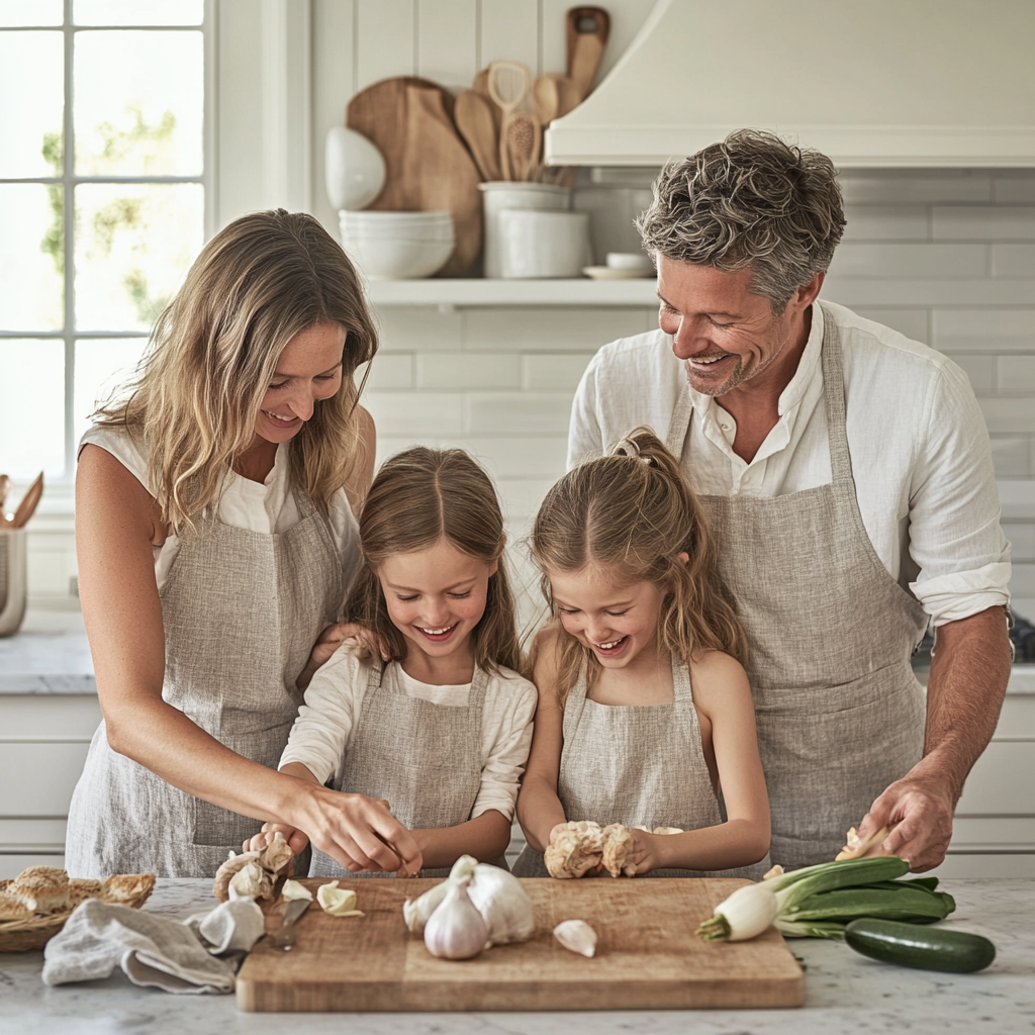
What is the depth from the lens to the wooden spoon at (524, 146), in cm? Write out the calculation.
Edge pixels: (525, 110), (521, 181)
Real span across the line of sight ≈ 16.8 cm
Span in the image = √((525 - 521)² + (181 - 110)²) = 71 px
Focal length ≈ 1210 px
Depth = focal length · real span / span in the image = 1210 · 16.8 / 71 = 286.3 cm
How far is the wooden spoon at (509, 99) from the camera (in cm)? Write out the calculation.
Edge pixels: (509, 60), (509, 179)
Real span across the line of sight ≈ 28.6 cm
Span in the image = 179 - 60 = 119 px
Depth = focal length · real span / span in the image = 1210 · 28.6 / 119 = 290.8 cm
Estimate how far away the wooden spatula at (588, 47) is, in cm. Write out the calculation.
Edge pixels: (584, 6), (584, 99)
Real span across the line of sight ≈ 22.3 cm
Span in the image = 99 - 6 = 93 px
Depth = focal length · real span / span in the image = 1210 · 22.3 / 93 = 290.1 cm
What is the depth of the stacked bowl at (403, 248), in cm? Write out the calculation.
Edge pixels: (342, 244), (454, 244)
Real span across the line of sight ≈ 25.9 cm
Span in the image = 454 - 342 = 112 px
Depth = focal length · real span / span in the image = 1210 · 25.9 / 112 = 279.8 cm
